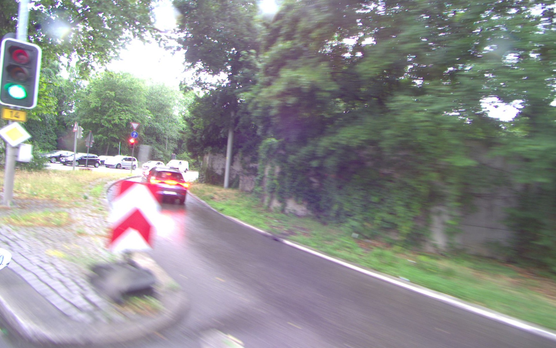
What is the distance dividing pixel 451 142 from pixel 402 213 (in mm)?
1989

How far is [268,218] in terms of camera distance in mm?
11053

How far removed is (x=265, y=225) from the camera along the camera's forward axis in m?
9.92

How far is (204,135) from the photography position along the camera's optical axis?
23009 millimetres

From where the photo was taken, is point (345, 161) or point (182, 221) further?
point (182, 221)

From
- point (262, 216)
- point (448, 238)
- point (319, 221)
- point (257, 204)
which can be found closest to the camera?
point (448, 238)

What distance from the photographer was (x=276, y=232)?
356 inches

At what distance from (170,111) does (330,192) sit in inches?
2393

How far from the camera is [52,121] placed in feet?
154

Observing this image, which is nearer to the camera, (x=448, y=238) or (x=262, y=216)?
(x=448, y=238)

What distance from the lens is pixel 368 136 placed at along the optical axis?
705 centimetres

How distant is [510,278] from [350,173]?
465 centimetres

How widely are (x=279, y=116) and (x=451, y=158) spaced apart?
4834 mm

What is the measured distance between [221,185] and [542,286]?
20.1 m

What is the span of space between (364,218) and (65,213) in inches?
303

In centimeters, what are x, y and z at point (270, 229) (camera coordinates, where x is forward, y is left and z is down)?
(939, 31, 151)

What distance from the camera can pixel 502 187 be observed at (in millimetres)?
7079

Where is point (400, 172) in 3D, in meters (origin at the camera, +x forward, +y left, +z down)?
(8.15, -3.45, -0.27)

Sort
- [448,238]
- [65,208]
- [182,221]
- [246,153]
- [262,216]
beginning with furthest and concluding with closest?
[246,153] > [262,216] > [182,221] > [448,238] > [65,208]

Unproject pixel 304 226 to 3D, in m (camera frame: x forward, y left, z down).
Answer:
(9.71, -0.85, 1.46)

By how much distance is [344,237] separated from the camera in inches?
334

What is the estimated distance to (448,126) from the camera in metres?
5.30

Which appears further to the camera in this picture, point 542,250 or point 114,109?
point 114,109
